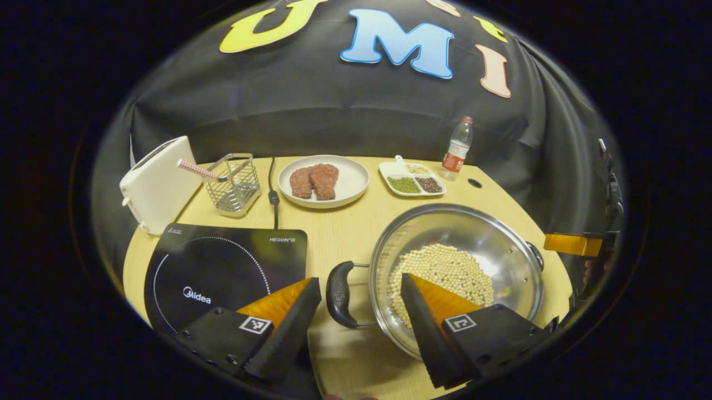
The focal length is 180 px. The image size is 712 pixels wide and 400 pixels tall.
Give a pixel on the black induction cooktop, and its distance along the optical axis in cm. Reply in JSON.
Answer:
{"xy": [222, 266], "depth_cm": 17.7}

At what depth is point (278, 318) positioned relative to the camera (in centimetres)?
8.0

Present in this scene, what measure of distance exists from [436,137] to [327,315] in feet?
2.156

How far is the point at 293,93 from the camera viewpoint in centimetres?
41.3

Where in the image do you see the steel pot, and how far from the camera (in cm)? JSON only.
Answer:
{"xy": [444, 222], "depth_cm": 27.8}

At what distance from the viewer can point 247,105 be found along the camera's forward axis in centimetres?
40.4

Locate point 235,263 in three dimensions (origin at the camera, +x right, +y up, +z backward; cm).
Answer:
(-16.3, -9.1, -18.8)

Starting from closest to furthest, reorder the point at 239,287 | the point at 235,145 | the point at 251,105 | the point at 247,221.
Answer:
1. the point at 239,287
2. the point at 247,221
3. the point at 251,105
4. the point at 235,145

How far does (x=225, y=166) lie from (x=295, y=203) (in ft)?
1.241

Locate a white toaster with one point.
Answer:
(156,183)

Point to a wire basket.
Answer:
(233, 180)

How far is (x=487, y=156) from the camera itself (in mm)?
609

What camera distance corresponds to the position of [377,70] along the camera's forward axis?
38.0cm

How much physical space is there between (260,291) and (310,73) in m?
0.595

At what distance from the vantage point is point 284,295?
4.35 inches

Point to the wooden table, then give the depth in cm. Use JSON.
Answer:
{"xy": [339, 233], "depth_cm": 31.9}

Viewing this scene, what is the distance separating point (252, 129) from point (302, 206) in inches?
14.93

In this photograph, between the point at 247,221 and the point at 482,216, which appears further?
the point at 247,221

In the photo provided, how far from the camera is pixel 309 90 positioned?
1.364ft

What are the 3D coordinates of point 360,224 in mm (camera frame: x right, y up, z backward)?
(8, -45, -342)

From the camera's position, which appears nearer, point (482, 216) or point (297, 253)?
point (297, 253)

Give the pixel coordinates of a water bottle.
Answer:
[458,149]

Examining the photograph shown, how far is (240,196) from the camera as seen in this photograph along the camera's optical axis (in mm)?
305
